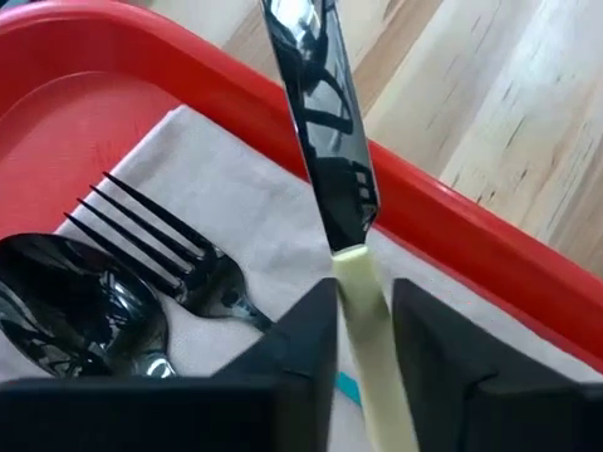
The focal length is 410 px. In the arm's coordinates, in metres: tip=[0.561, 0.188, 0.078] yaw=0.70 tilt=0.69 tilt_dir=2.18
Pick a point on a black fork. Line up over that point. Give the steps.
Black fork: at (207, 279)
Spot straight below the gripper: (370, 300)
Offset right in the picture ≈ -0.056 m
Offset up in the picture ≈ 0.016 m
Picture right, in the arm's axes = (cos(yaw), sin(yaw)) = (cos(0.70), sin(0.70)) = (0.765, 0.644)
Picture up, in the arm's axes = (-sin(yaw), cos(yaw)) = (-0.644, 0.765)
Move = offset right × picture right + offset up × picture up = -0.056 × (0.765, 0.644) + 0.016 × (-0.644, 0.765) = (-0.053, -0.024) m
Target = tip + move = (0.561, 0.188) + (-0.053, -0.024) = (0.508, 0.164) m
Length of the move = √((-0.053)² + (-0.024)²) = 0.058 m
Already lined up (within 0.02 m)? 0.058 ≥ 0.02, so no
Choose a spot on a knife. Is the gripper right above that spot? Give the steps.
Knife: at (328, 138)
Spot straight below the gripper: (370, 300)
Offset right in the picture ≈ -0.013 m
Offset up in the picture ≈ 0.034 m
Picture right, in the arm's axes = (cos(yaw), sin(yaw)) = (cos(0.70), sin(0.70)) = (0.765, 0.644)
Picture up, in the arm's axes = (-sin(yaw), cos(yaw)) = (-0.644, 0.765)
Move = offset right × picture right + offset up × picture up = -0.013 × (0.765, 0.644) + 0.034 × (-0.644, 0.765) = (-0.032, 0.018) m
Target = tip + move = (0.561, 0.188) + (-0.032, 0.018) = (0.529, 0.206) m
Length of the move = √((-0.032)² + 0.018²) = 0.037 m
Lined up (within 0.02 m)? 0.037 ≥ 0.02, so no
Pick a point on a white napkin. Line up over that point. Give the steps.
White napkin: at (243, 214)
Spot straight below the gripper: (370, 300)
Offset right in the picture ≈ -0.044 m
Offset up in the picture ≈ 0.042 m
Picture right, in the arm's axes = (cos(yaw), sin(yaw)) = (cos(0.70), sin(0.70)) = (0.765, 0.644)
Picture up, in the arm's axes = (-sin(yaw), cos(yaw)) = (-0.644, 0.765)
Move = offset right × picture right + offset up × picture up = -0.044 × (0.765, 0.644) + 0.042 × (-0.644, 0.765) = (-0.061, 0.004) m
Target = tip + move = (0.561, 0.188) + (-0.061, 0.004) = (0.500, 0.192) m
Length of the move = √((-0.061)² + 0.004²) = 0.061 m
Already lined up (within 0.02 m)? 0.061 ≥ 0.02, so no
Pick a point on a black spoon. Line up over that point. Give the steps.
Black spoon: at (77, 308)
Spot straight below the gripper: (370, 300)
Offset right in the picture ≈ -0.094 m
Offset up in the picture ≈ 0.002 m
Picture right, in the arm's axes = (cos(yaw), sin(yaw)) = (cos(0.70), sin(0.70)) = (0.765, 0.644)
Picture up, in the arm's axes = (-sin(yaw), cos(yaw)) = (-0.644, 0.765)
Move = offset right × picture right + offset up × picture up = -0.094 × (0.765, 0.644) + 0.002 × (-0.644, 0.765) = (-0.073, -0.059) m
Target = tip + move = (0.561, 0.188) + (-0.073, -0.059) = (0.488, 0.129) m
Length of the move = √((-0.073)² + (-0.059)²) = 0.094 m
Already lined up (within 0.02 m)? 0.094 ≥ 0.02, so no
